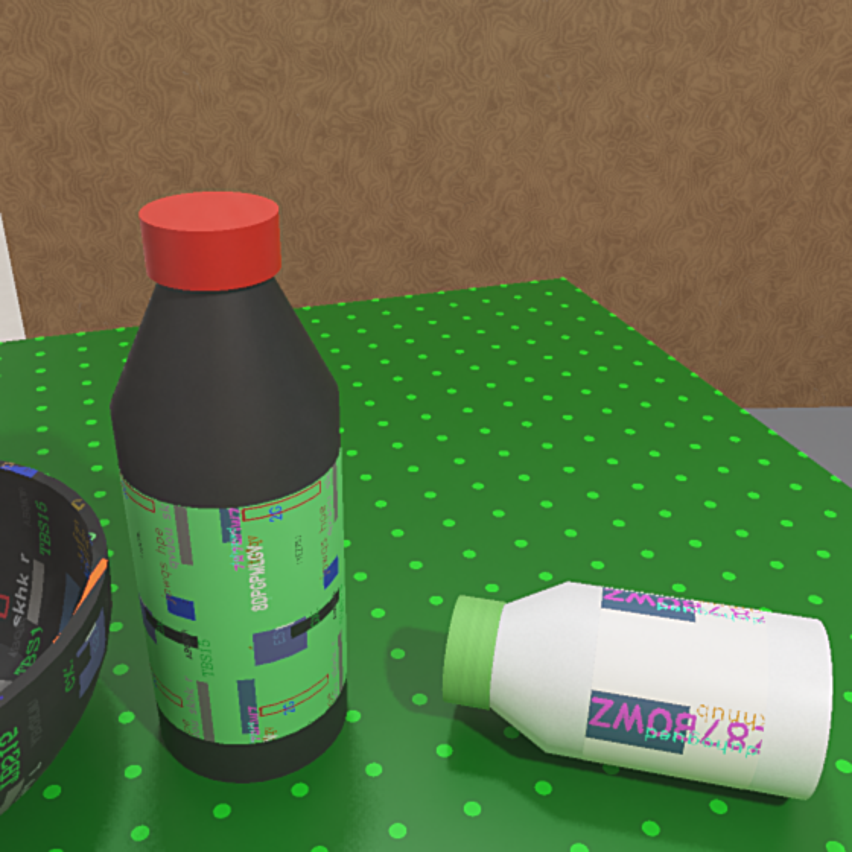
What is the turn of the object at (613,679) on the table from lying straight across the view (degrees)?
Around 13 deg
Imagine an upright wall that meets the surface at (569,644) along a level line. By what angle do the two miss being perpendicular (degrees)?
Around 33 deg
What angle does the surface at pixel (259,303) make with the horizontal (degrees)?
Around 64 deg
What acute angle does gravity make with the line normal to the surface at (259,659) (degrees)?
Around 90 deg
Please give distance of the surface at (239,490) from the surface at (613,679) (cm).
Around 10.6 centimeters
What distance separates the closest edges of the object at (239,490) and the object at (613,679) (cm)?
Around 2.9 centimeters
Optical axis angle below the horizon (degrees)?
Around 29 deg
